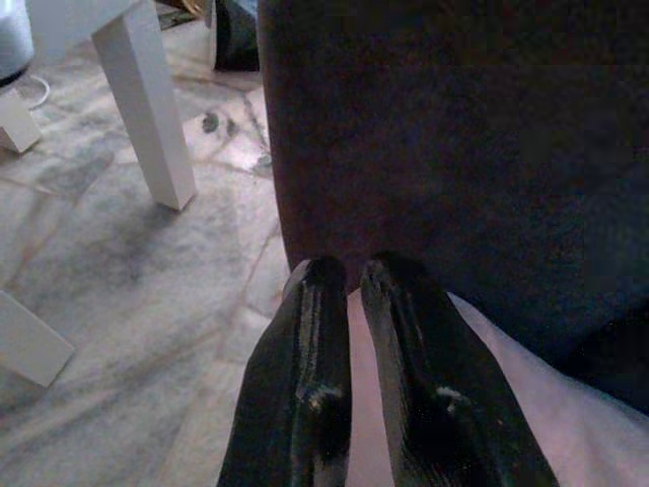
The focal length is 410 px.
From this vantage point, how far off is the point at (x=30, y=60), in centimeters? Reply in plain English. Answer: The camera sees the point at (x=30, y=60) at a depth of 22.9 cm.
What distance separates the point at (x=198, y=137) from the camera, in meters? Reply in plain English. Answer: Looking through the camera, the point at (x=198, y=137) is about 0.774 m away.
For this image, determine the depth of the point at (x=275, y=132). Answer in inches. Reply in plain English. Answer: In camera coordinates, the point at (x=275, y=132) has a depth of 8.7 in.
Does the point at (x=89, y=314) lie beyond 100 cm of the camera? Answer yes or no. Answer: no
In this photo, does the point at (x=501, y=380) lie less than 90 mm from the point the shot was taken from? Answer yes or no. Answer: yes
